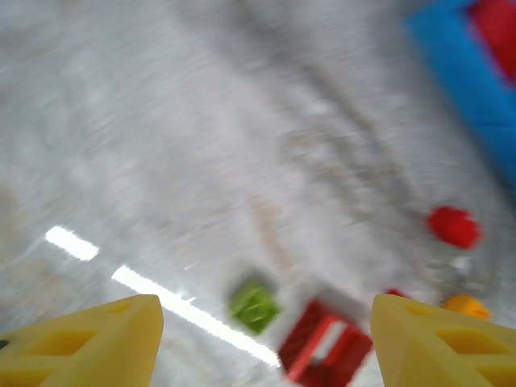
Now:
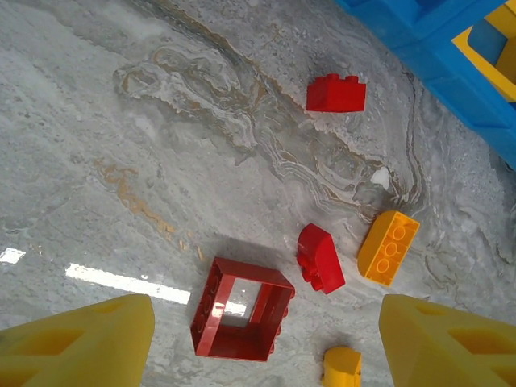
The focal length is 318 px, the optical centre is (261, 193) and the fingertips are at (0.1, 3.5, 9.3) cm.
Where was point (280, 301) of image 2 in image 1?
[355, 350]
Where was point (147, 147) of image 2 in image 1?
[290, 194]
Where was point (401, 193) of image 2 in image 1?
[476, 281]
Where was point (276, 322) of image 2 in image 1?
[349, 370]
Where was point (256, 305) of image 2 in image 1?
[332, 348]
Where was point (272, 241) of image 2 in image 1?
[361, 295]
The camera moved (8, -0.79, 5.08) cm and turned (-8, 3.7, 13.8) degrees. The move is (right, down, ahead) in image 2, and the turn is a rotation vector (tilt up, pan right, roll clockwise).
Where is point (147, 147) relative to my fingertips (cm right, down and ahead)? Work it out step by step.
In image 1: (290, 194)
Lens distortion: small
Corrected for the turn = (290, 194) rotated by (8, -3.7, -13.8) degrees = (264, 145)
Disparity in x = 264 - 147 = 117 px
Pixels from centre = 264 - 261 = 3 px
Depth = (focal length * move right - pixels from centre * move ahead) / disparity = (318 * 8 - 3 * 5.08) / 117 = (2544 - 15.24) / 117 = 2528.76 / 117 = 21.6 cm
Right of the camera = (x - centre x) * depth / focal length = (147 - 261) * 21.6 / 318 = -7.7 cm
Down from the camera = (y - centre y) * depth / focal length = (147 - 193) * 21.6 / 318 = -3.1 cm
Offset = (right, down, depth) - fingertips = (-7.7, -3.1, 21.6) - (0.1, 3.5, 9.3) = (-7.8, -6.6, 12.3) cm
Between the fingers? no
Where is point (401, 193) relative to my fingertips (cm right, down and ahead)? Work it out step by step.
In image 1: (476, 281)
Lens distortion: small
Corrected for the turn = (476, 281) rotated by (8, -3.7, -13.8) degrees = (453, 185)
Disparity in x = 453 - 401 = 52 px
Pixels from centre = 453 - 261 = 192 px
Depth = (focal length * move right - pixels from centre * move ahead) / disparity = (318 * 8 - 192 * 5.08) / 52 = (2544 - 975.36) / 52 = 1568.64 / 52 = 30.2 cm
Right of the camera = (x - centre x) * depth / focal length = (401 - 261) * 30.2 / 318 = 13.3 cm
Down from the camera = (y - centre y) * depth / focal length = (193 - 193) * 30.2 / 318 = 0.0 cm
Offset = (right, down, depth) - fingertips = (13.3, 0.0, 30.2) - (0.1, 3.5, 9.3) = (13.2, -3.5, 20.9) cm
Between the fingers? no
